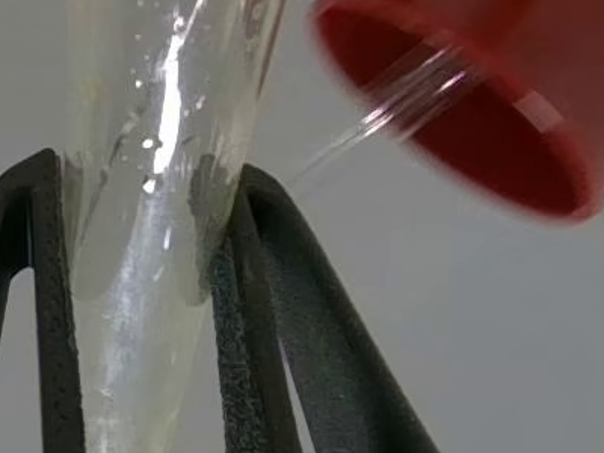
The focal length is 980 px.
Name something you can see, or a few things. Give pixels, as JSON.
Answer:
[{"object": "tube", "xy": [156, 32]}]

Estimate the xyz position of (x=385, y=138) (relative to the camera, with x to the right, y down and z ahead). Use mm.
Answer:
(33, -38, 445)

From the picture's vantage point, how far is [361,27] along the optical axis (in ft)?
0.884

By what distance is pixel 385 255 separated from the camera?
451 mm

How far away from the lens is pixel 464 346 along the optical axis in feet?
1.527

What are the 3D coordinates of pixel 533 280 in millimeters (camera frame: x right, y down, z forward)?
(98, 24, 472)

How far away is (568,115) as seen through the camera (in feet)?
0.707

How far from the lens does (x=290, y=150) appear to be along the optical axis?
433 millimetres

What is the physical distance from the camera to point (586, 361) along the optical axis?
48.4cm

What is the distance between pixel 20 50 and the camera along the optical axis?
0.393 m

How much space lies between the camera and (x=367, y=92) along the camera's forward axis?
28.2 centimetres
